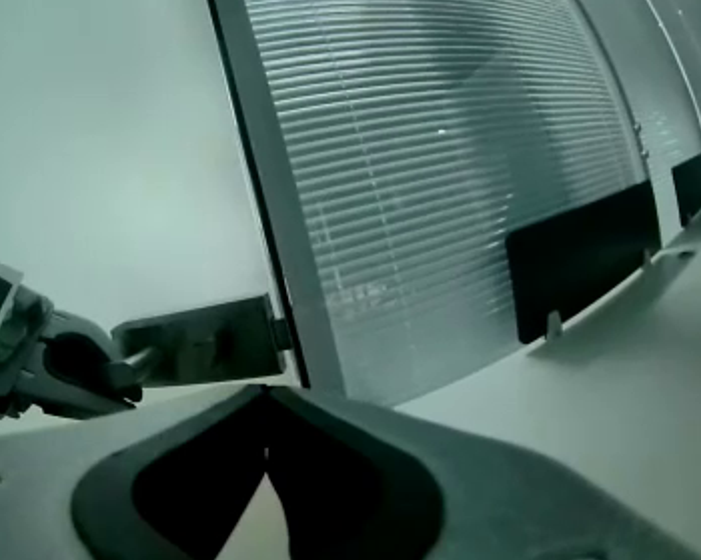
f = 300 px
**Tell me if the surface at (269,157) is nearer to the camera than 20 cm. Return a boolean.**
false

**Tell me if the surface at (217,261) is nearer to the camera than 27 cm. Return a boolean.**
false

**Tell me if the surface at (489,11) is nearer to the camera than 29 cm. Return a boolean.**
false

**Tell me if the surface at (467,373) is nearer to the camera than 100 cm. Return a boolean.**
true

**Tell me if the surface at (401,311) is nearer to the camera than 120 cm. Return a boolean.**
true

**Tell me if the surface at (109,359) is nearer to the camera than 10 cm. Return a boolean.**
false

